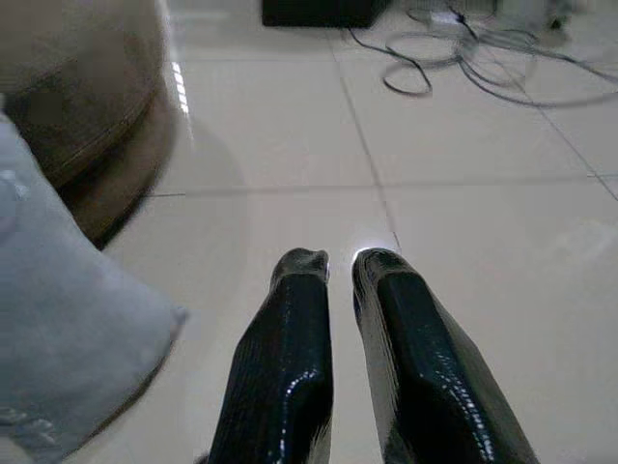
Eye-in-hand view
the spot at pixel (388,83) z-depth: 114 centimetres.
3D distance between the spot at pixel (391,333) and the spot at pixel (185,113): 101 centimetres.
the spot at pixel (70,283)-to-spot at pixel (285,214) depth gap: 36 centimetres.
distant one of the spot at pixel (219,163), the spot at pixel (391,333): The spot at pixel (219,163).
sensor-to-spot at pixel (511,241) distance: 81 centimetres.
